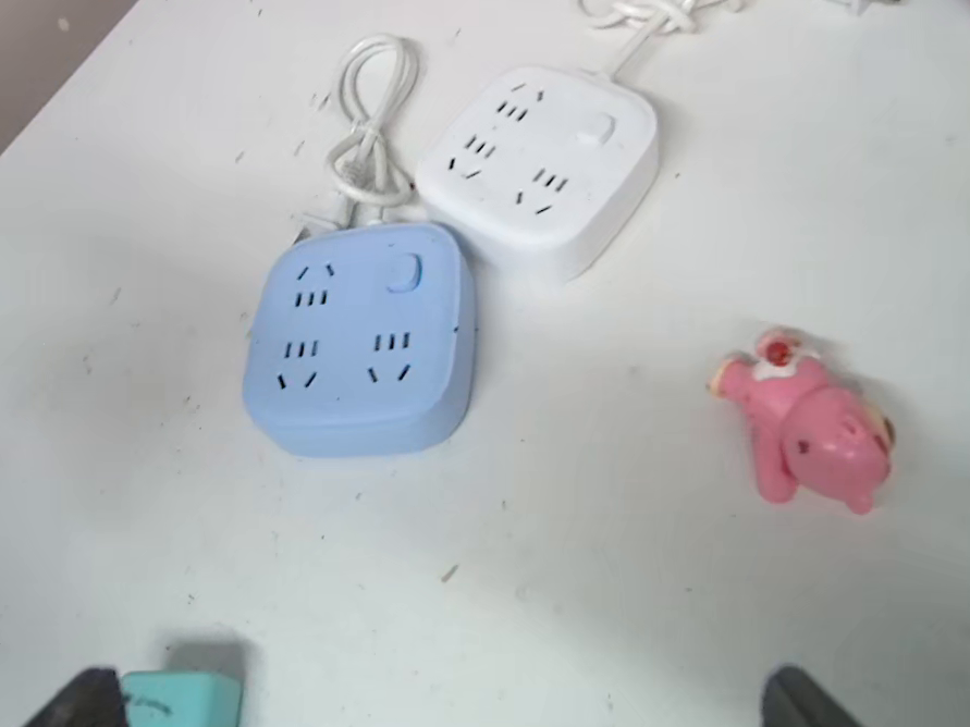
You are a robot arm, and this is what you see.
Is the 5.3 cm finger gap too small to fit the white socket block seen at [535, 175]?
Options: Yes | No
Yes
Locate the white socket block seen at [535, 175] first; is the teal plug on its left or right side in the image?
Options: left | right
left
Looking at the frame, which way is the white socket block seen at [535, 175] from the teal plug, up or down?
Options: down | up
up
